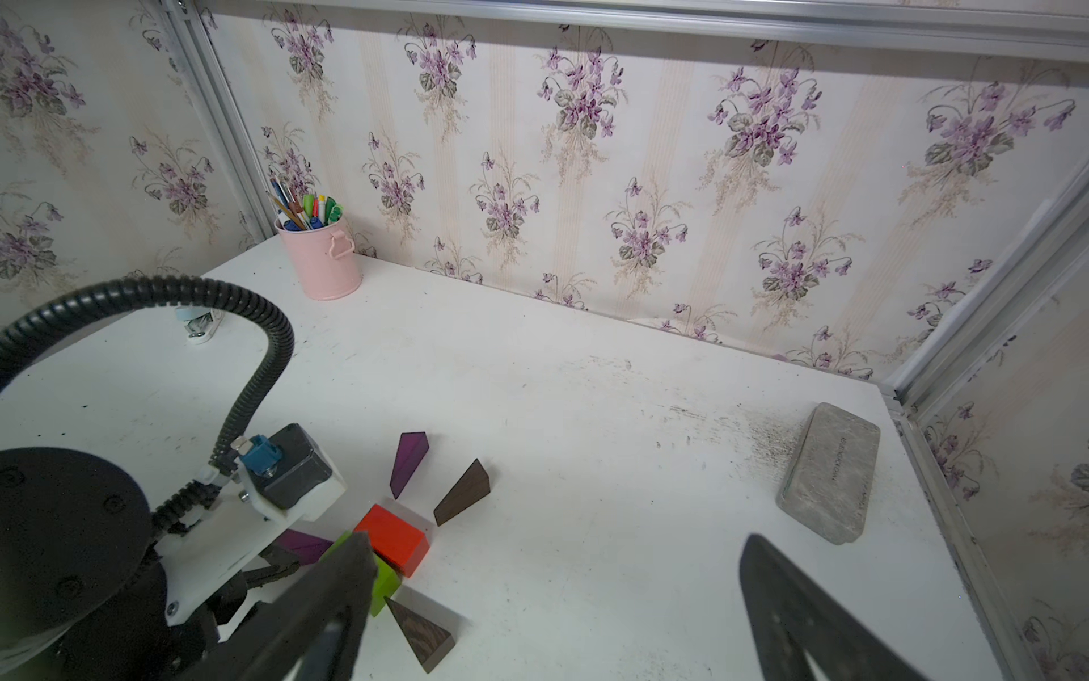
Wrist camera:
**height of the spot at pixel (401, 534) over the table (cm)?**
It's 2.8 cm up.

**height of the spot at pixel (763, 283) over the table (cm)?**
Its height is 9.2 cm.

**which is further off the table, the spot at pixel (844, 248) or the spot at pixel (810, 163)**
The spot at pixel (810, 163) is higher.

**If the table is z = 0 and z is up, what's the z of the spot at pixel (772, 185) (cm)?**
Its height is 22.7 cm.

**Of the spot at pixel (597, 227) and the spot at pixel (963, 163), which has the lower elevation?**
The spot at pixel (597, 227) is lower.

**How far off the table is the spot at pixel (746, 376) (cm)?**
It's 0.0 cm up.

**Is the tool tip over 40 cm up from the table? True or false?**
False.

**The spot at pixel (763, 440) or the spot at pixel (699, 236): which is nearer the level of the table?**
It's the spot at pixel (763, 440).

